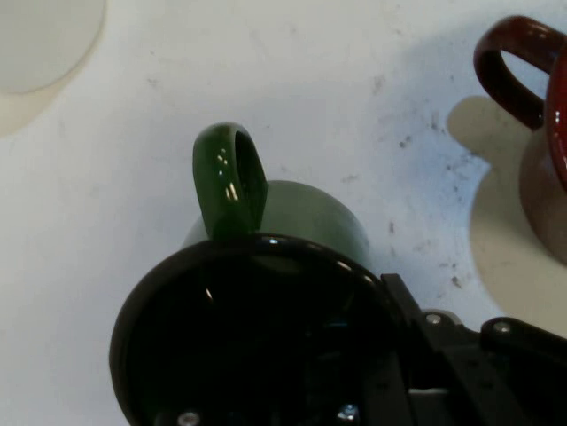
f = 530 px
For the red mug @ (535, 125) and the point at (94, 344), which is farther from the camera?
the point at (94, 344)
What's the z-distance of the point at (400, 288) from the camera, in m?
approximately 0.161 m
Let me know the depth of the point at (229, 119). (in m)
approximately 0.279 m
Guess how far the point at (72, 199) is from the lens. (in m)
approximately 0.296 m
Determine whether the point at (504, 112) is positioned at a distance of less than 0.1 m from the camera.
no
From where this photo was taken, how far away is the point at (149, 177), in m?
approximately 0.286 m
